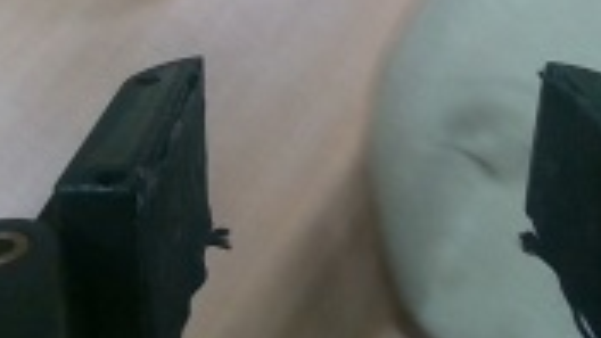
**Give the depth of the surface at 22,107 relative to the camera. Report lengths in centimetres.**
15.0

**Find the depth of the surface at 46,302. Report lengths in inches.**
2.5

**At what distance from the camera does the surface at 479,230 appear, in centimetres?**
14.3

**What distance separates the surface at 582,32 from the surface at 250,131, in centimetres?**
7.3

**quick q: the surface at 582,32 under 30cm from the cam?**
Yes

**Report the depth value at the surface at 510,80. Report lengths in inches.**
6.0

